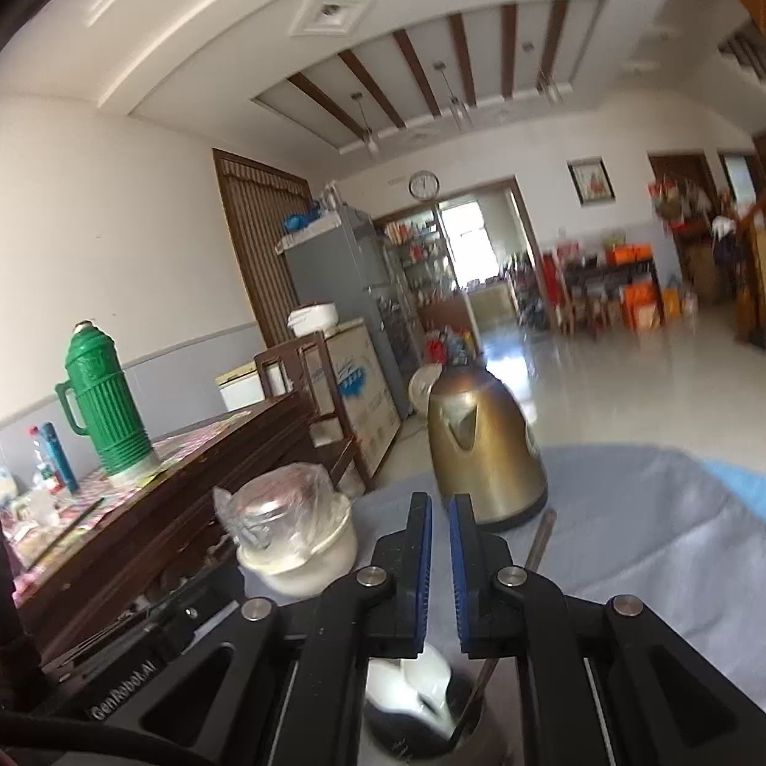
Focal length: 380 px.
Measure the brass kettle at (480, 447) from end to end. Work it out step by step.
Physical size: about 22.3 cm
Edges: (452, 367), (508, 527)
Size in pixels = sqrt((508 - 452)^2 + (527 - 367)^2) = 170 px
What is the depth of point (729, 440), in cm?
132.0
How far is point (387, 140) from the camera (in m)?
3.28
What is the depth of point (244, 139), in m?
2.17
